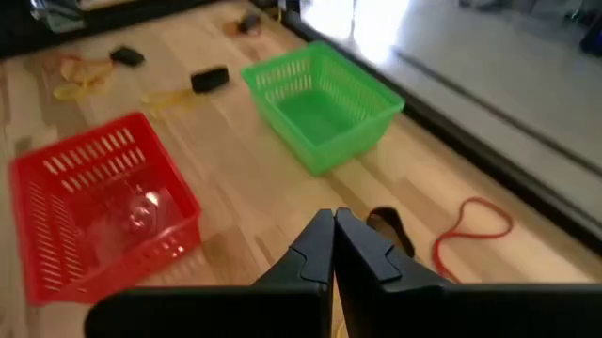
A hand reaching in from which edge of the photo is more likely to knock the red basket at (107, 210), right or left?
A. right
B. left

B

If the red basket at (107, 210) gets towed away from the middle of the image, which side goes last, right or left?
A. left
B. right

B

